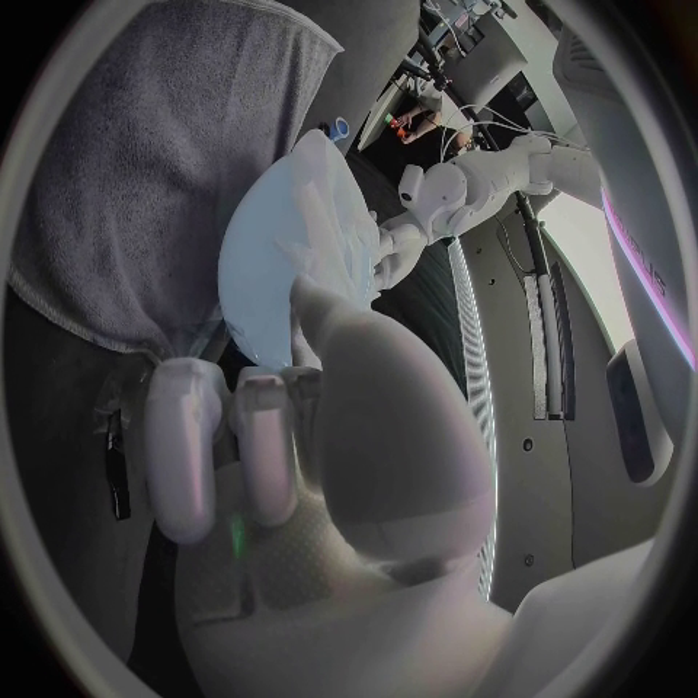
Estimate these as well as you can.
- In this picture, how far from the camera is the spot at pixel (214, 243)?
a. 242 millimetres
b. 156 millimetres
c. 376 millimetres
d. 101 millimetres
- b.
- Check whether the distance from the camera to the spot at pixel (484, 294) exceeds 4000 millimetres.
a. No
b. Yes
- a.
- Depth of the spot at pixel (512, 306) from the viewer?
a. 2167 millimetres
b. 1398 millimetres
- b.
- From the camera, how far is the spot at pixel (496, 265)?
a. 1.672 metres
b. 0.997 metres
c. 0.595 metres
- a.
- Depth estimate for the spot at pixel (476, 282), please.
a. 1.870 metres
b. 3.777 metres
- a.
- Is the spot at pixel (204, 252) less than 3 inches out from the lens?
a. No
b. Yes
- a.
